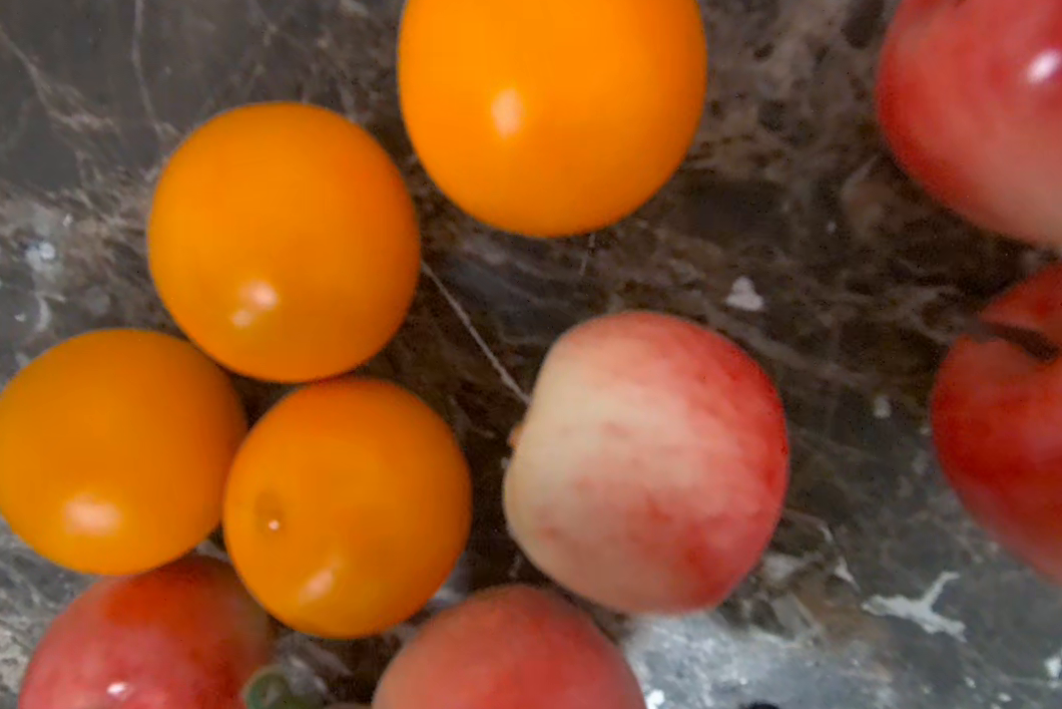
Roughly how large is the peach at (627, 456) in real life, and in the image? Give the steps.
True span ~ 2.9 cm
Opposite edges: (525, 419), (779, 512)
Apparent span = sqrt((779 - 525)**2 + (512 - 419)**2) = 270 px
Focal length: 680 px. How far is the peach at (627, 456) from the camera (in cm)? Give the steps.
Depth = focal length * true span / apparent span = 680 * 2.9 / 270 = 7.3 cm
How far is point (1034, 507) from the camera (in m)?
0.070
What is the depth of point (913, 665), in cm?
10.8
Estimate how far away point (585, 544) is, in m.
0.073
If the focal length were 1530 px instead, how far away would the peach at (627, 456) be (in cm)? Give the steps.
Depth = focal length * true span / apparent span = 1530 * 2.9 / 270 = 16.4 cm
